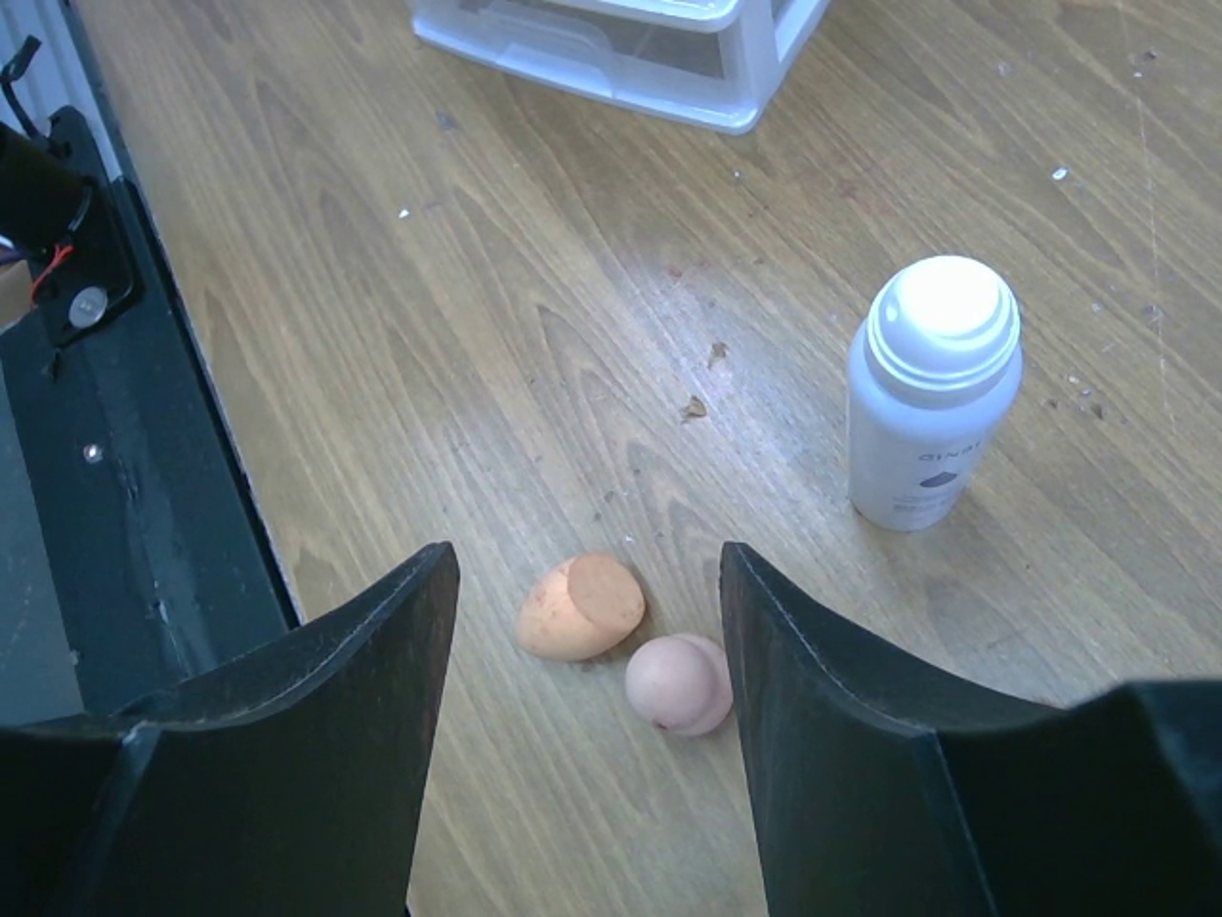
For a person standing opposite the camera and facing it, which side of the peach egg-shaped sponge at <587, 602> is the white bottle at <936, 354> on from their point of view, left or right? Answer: left
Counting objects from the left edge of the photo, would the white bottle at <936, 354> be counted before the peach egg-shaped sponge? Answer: no
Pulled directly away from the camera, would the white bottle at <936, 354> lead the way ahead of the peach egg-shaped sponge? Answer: no
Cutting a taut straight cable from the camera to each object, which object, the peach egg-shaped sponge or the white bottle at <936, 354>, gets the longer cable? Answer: the peach egg-shaped sponge
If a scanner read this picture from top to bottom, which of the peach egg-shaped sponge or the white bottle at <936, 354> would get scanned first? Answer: the white bottle
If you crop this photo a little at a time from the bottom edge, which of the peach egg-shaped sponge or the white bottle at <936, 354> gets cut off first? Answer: the peach egg-shaped sponge
